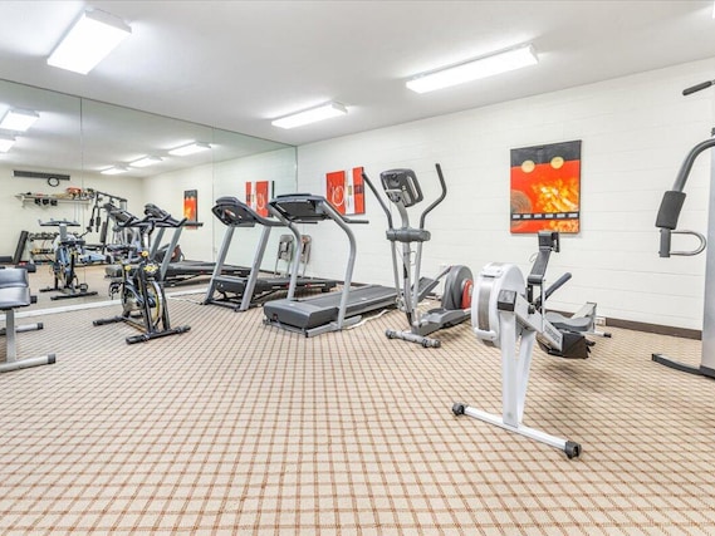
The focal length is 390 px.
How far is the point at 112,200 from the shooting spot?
610 centimetres

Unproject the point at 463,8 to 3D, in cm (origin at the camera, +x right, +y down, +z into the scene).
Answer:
(84, -205, 305)

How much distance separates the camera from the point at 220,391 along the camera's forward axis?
2708mm

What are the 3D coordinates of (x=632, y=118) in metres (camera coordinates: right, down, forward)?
(3.04, -1.65, 4.19)

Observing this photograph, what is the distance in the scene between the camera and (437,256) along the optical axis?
601 cm

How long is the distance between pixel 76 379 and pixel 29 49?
10.7ft

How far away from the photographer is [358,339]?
4.01m

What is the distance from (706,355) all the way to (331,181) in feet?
19.9

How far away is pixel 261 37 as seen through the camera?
141 inches

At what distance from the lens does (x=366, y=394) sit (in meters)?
2.64

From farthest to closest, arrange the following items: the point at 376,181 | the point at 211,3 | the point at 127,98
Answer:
the point at 376,181 > the point at 127,98 > the point at 211,3

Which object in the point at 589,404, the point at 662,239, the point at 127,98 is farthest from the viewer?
the point at 127,98

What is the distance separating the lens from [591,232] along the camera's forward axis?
4.54m

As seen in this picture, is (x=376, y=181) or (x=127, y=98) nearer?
(x=127, y=98)

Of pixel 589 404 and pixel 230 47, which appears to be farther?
pixel 230 47

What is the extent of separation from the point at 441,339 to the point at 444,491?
95.8 inches

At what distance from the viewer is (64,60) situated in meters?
3.96

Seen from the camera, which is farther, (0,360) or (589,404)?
(0,360)

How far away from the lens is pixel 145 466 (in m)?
1.83

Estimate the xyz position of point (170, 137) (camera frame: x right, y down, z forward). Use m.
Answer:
(-3.12, -2.18, 6.65)

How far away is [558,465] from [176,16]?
4.11 m

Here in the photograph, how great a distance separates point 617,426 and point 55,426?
3.13 metres

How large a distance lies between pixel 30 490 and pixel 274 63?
157 inches
